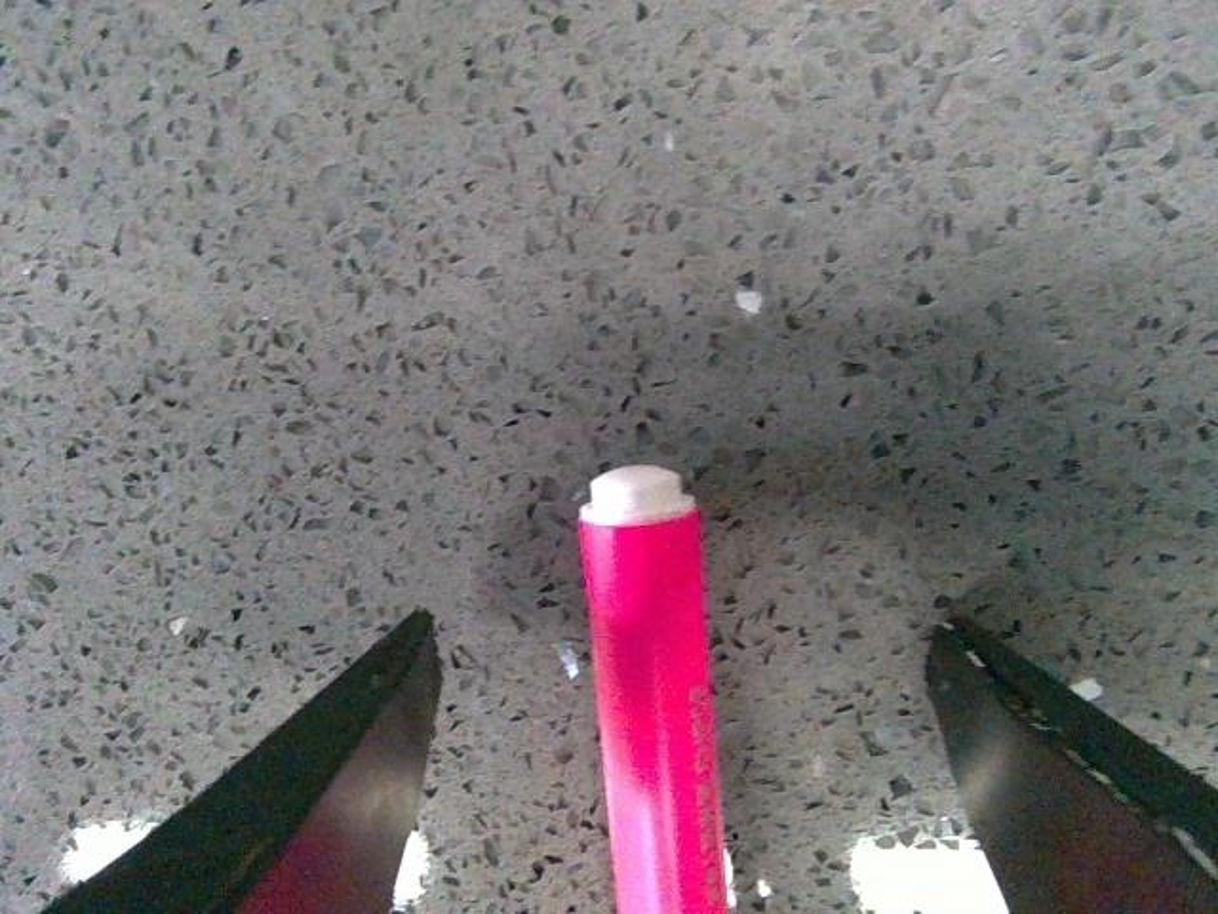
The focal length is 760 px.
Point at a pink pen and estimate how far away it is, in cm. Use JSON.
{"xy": [640, 541], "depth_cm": 9.3}
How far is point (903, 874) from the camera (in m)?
0.10
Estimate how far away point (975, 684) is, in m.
0.09
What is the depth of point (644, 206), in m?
0.10
